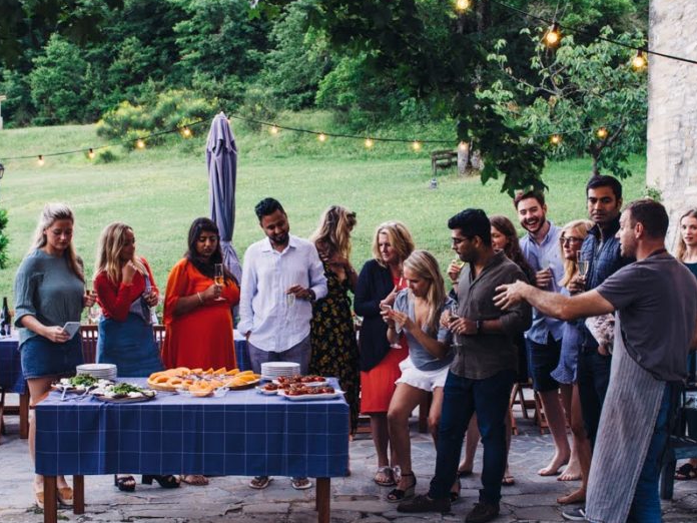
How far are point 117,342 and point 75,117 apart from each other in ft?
91.6

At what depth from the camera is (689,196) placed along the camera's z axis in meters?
10.3

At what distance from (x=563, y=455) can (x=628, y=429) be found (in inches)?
88.4

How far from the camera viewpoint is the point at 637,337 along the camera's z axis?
408cm

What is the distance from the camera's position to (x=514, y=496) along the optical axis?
5.82 metres

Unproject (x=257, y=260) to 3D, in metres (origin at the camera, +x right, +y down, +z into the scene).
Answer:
(-0.60, 0.00, 6.27)

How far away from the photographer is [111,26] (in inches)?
1173

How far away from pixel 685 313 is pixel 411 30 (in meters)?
1.75

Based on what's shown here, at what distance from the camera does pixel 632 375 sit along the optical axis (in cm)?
413

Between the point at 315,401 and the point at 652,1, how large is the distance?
8453mm

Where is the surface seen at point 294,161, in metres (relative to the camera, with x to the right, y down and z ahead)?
(-1.51, -2.82, 26.61)

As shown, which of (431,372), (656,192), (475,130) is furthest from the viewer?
(656,192)

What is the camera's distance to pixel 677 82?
1054cm

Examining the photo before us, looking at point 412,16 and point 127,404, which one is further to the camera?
point 127,404

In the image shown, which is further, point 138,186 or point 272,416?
point 138,186

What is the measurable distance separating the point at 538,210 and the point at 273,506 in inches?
99.6

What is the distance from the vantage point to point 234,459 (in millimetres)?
4749

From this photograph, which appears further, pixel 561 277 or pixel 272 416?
pixel 561 277

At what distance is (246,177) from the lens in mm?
24810

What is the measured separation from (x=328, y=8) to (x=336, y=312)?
275 centimetres

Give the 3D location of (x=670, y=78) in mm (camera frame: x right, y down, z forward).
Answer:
(3724, -2115, 10714)

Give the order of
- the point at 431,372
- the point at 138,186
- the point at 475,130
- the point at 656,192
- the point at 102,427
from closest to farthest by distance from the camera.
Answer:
1. the point at 475,130
2. the point at 102,427
3. the point at 431,372
4. the point at 656,192
5. the point at 138,186

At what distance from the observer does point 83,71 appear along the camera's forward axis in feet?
105
